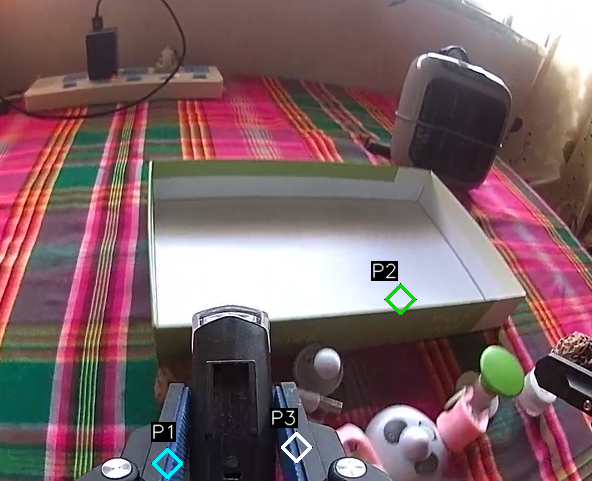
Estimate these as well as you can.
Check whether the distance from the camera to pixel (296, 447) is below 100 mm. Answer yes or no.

yes

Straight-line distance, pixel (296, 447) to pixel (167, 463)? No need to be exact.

30 mm or so.

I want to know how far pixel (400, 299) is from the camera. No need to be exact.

The camera is 250 mm from pixel (400, 299).

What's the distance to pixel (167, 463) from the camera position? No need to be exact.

I'd estimate 70 mm.

